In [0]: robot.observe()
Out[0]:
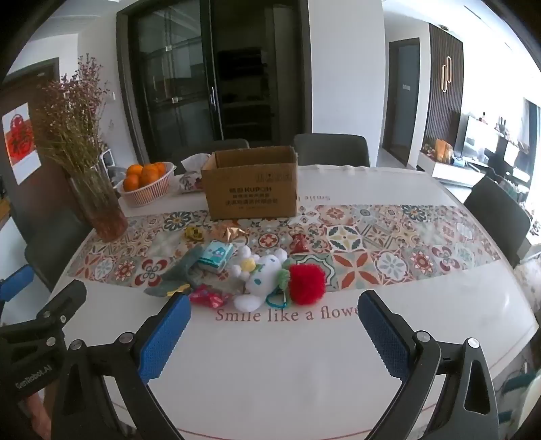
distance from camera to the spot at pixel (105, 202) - 47.4 centimetres
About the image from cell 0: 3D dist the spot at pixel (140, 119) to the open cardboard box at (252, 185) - 174.6 centimetres
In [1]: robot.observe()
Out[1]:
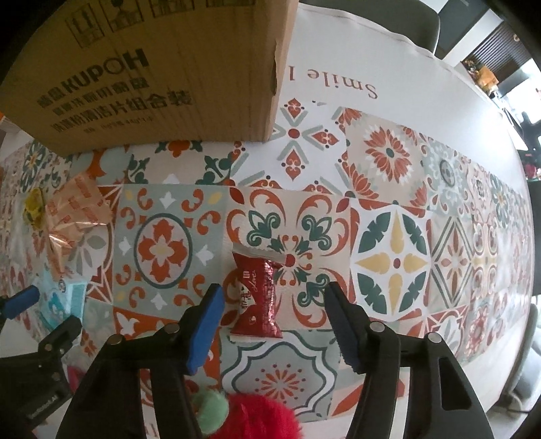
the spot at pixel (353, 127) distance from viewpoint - 16.1 centimetres
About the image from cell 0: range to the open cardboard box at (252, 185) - 49.0 centimetres
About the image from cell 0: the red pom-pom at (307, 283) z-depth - 33.6 centimetres
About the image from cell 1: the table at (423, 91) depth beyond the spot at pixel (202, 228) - 4.6 centimetres
